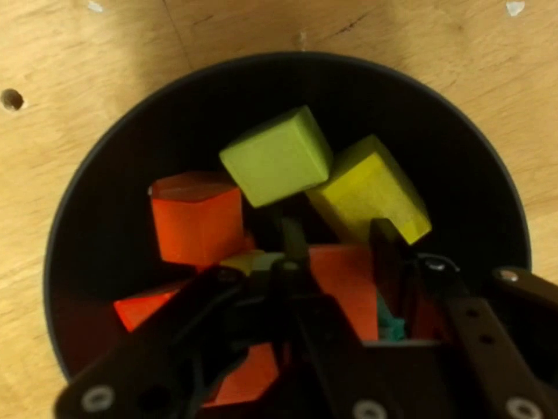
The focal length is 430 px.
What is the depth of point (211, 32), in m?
0.18
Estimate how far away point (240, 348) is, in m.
0.12
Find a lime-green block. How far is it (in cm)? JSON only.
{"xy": [276, 160], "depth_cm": 16.1}
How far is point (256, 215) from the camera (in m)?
0.20
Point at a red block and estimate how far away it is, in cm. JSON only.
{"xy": [196, 196], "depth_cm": 16.5}
